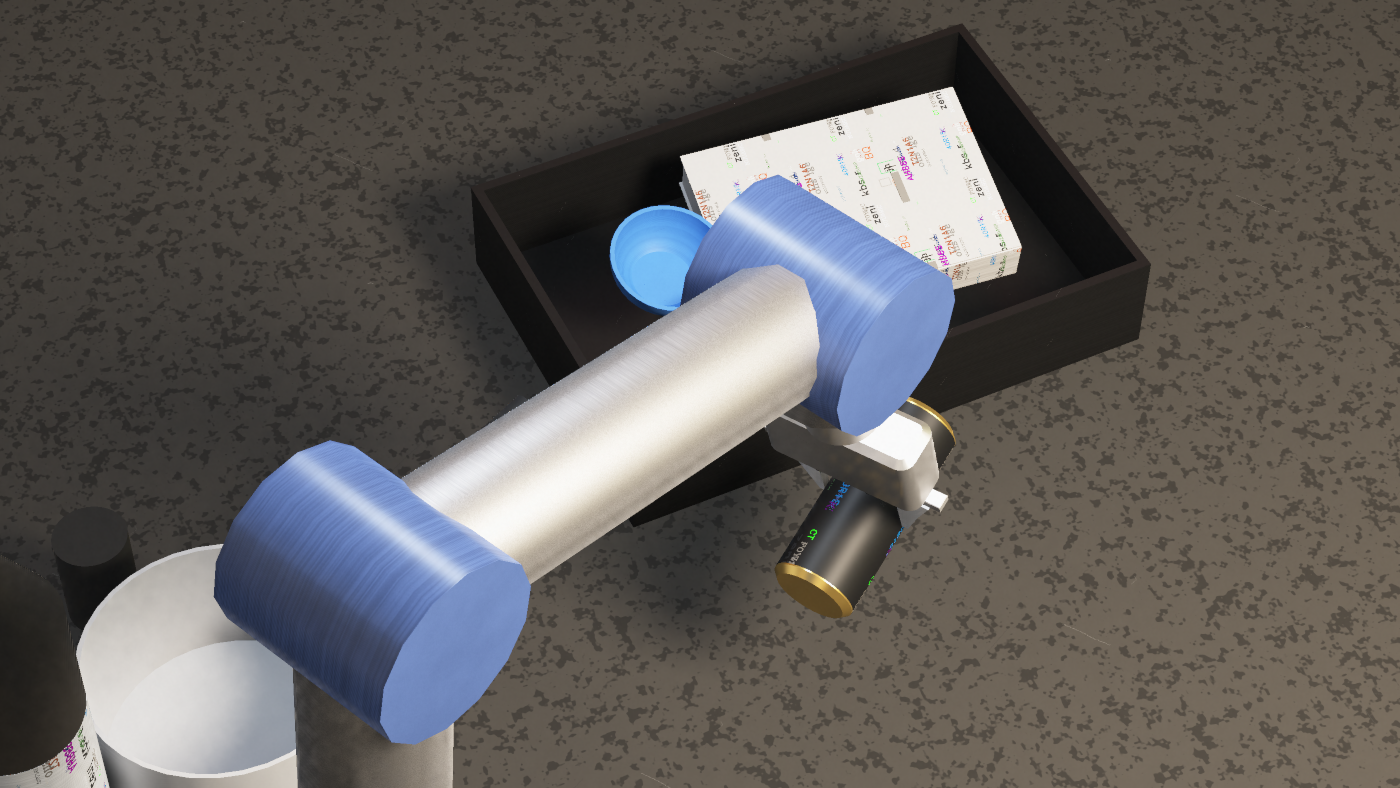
<question>Compute the depth of the spot at pixel (x=568, y=207) in camera coordinates.
1. 0.5 meters
2. 2.2 meters
3. 4.7 meters
4. 1.0 meters</question>
<answer>2.</answer>
<question>Say how much deeper the bowl at pixel (x=656, y=255) sits than the spot at pixel (x=345, y=650).
1. 0.7 meters
2. 1.4 meters</question>
<answer>1.</answer>
<question>What's the camera depth reading for the cylinder at pixel (x=91, y=558)?
1. 1.3 meters
2. 4.1 meters
3. 1.9 meters
4. 2.8 meters</question>
<answer>3.</answer>
<question>How far away from the viewer does the spot at pixel (x=1247, y=326) sit?
1. 3.8 meters
2. 2.1 meters
3. 6.8 meters</question>
<answer>2.</answer>
<question>Quick one: depth of the spot at pixel (x=572, y=329)?
1. 1.0 meters
2. 0.5 meters
3. 0.2 meters
4. 2.1 meters</question>
<answer>4.</answer>
<question>In this picture, how far from the camera is the spot at pixel (x=1321, y=120)?
1. 5.0 meters
2. 3.4 meters
3. 2.3 meters
4. 1.5 meters</question>
<answer>3.</answer>
